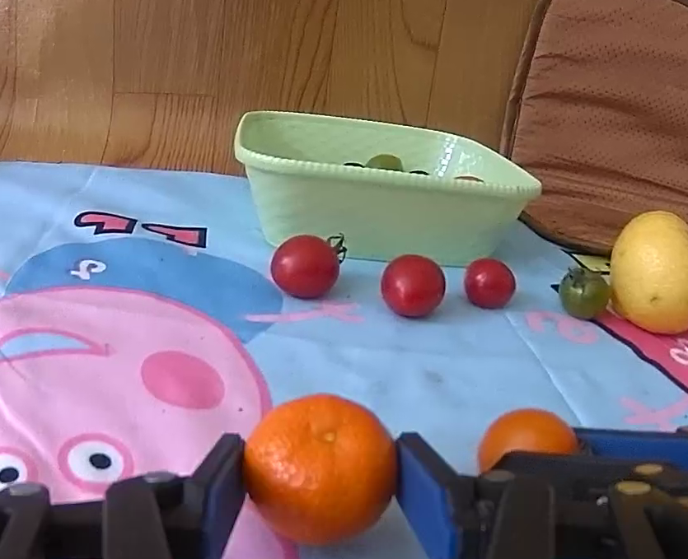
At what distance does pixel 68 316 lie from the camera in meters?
0.238

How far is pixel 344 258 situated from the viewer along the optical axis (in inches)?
13.04

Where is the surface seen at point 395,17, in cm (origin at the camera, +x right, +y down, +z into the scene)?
(4.3, -21.5, 47.0)

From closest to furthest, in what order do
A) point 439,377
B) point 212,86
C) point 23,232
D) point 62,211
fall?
point 439,377 < point 23,232 < point 62,211 < point 212,86

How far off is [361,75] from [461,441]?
0.365m

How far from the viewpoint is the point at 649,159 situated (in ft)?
1.748

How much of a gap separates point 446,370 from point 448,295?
6.8cm

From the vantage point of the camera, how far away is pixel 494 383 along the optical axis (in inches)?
9.49

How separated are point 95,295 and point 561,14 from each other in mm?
435

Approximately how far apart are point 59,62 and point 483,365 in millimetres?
411

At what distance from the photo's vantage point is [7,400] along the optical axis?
186 millimetres

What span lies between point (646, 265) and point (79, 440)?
26.4 cm

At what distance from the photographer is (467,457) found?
199mm

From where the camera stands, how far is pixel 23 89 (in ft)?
1.478

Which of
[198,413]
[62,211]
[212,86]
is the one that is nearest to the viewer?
[198,413]

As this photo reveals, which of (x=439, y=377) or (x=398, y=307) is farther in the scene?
(x=398, y=307)

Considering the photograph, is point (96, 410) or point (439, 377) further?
point (439, 377)

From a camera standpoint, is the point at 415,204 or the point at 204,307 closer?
the point at 204,307

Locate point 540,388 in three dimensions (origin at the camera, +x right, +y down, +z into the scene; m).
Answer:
(0.081, 0.044, 0.241)

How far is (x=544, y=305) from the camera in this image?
1.033 ft

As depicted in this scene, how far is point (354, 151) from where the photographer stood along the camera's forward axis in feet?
1.498

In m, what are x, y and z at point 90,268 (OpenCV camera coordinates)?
(-0.122, -0.006, 0.278)

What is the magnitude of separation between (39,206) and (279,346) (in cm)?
20.2
